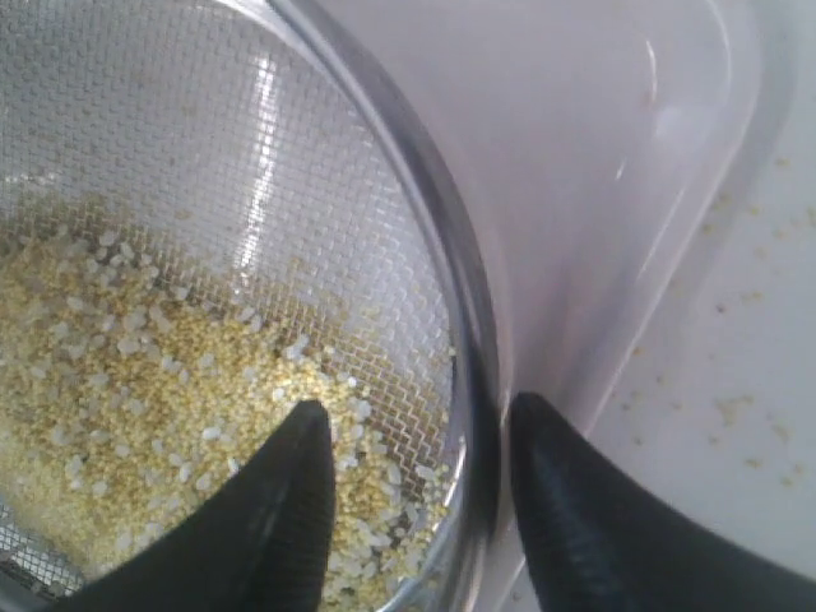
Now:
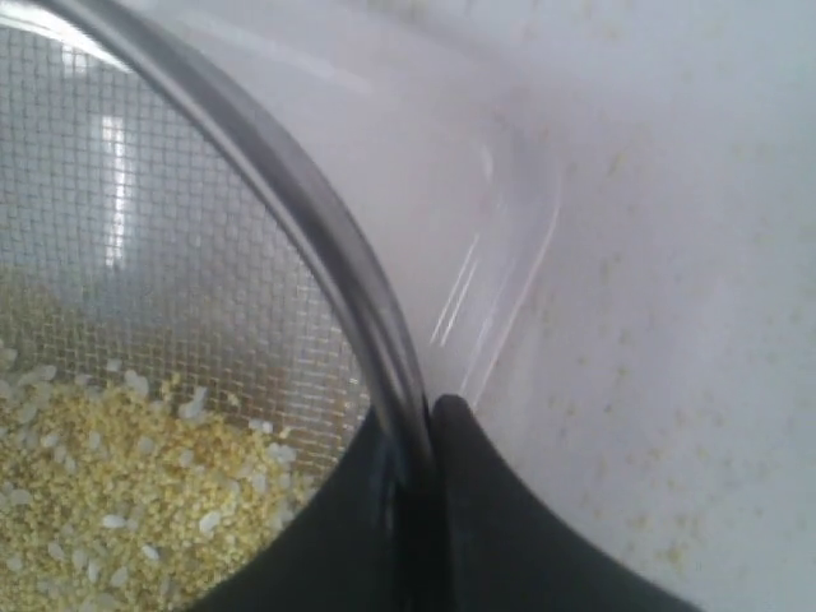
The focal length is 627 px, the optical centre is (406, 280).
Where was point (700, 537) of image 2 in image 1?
out of view
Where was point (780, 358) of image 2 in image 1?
out of view
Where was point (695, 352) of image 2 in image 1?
out of view
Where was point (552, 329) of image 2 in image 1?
out of view
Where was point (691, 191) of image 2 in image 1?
out of view
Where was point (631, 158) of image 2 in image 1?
out of view
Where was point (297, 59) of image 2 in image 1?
out of view
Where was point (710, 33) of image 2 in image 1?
out of view
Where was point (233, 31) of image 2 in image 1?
out of view
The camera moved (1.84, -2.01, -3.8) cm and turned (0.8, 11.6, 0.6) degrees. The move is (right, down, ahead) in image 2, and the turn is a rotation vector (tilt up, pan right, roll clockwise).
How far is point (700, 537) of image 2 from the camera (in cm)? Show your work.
Match in image 1: out of view, so can't triangulate
Depth by eye ≈ 17.8 cm
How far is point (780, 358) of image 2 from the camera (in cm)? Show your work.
Match in image 1: out of view, so can't triangulate
Depth by eye ≈ 16.8 cm
